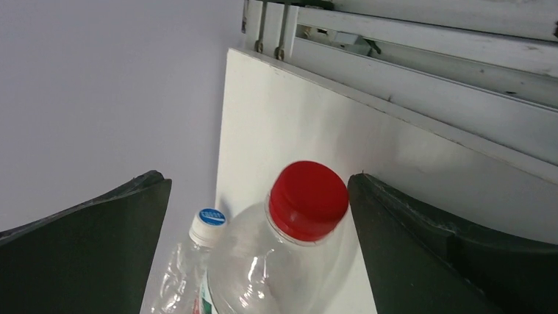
what sideways move puts the gripper in line with the bottle at column 179, row 287 (centimeters)? No need to be exact. Positive means left.
+8
